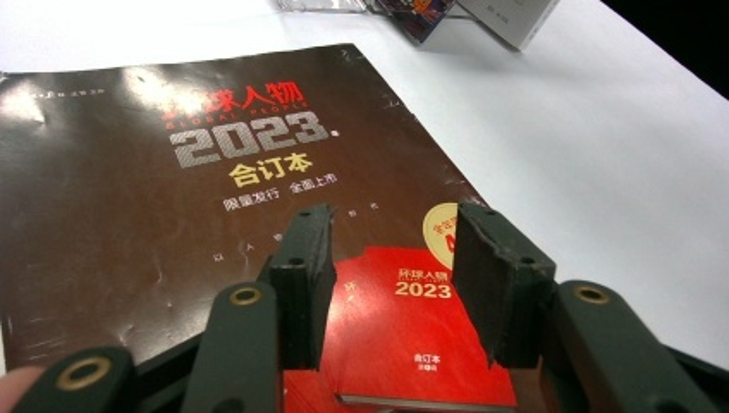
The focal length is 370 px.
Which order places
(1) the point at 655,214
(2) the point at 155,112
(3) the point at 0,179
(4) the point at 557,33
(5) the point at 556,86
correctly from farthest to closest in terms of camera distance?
(4) the point at 557,33, (5) the point at 556,86, (1) the point at 655,214, (2) the point at 155,112, (3) the point at 0,179

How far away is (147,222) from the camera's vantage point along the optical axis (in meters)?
0.151

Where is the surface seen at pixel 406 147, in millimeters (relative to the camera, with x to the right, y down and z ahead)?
(25, -35, 222)

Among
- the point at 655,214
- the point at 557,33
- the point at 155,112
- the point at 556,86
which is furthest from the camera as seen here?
the point at 557,33

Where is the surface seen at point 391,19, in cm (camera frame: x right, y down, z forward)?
(2.3, -16.1, 32.1)

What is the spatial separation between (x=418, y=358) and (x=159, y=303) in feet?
0.329

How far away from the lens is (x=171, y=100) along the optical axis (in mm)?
194

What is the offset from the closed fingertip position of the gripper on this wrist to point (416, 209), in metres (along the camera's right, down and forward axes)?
(0.018, -0.006, 0.082)

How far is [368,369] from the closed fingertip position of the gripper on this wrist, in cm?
6.1

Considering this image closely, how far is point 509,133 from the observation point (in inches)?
10.43

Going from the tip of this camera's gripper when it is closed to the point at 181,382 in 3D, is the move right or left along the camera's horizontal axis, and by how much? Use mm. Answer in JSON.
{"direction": "left", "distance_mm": 41}

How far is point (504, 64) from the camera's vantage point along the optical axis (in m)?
0.327

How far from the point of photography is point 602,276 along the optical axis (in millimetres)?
206

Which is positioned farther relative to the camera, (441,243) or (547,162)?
(547,162)

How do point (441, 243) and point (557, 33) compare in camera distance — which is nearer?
point (441, 243)

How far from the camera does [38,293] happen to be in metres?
0.126

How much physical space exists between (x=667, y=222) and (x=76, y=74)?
1.205 feet

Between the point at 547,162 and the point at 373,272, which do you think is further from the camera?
the point at 547,162

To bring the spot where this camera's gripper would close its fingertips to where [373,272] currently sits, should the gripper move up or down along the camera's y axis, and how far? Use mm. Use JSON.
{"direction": "down", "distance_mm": 22}

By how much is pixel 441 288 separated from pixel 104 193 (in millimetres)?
150

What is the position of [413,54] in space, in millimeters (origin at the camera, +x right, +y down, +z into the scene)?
(39, -121, 294)

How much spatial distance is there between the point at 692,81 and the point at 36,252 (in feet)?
1.938

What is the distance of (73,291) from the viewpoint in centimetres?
12.9

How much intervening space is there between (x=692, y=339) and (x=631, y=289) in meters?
0.036

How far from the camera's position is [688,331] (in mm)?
198

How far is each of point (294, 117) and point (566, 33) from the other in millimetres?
360

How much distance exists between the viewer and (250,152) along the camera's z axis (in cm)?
18.8
